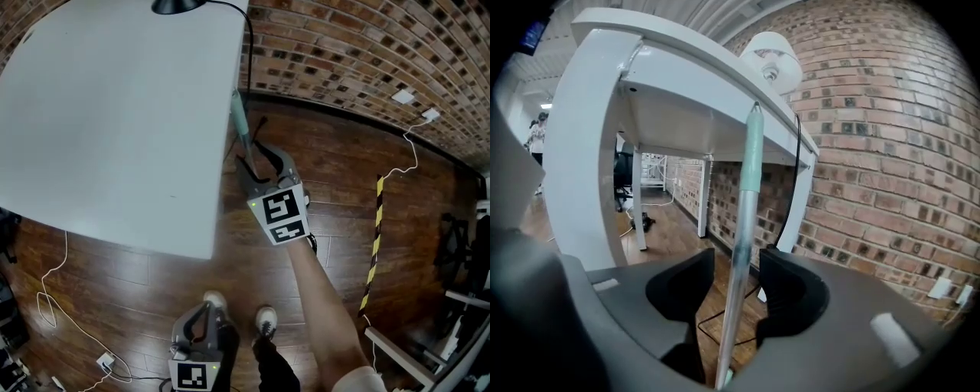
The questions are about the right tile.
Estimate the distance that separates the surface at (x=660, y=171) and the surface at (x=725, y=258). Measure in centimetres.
267.7 cm
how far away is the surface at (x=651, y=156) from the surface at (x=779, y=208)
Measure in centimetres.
281.5 cm
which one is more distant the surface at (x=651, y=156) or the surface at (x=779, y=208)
The surface at (x=651, y=156)
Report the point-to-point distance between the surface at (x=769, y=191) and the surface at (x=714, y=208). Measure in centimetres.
52.6 cm
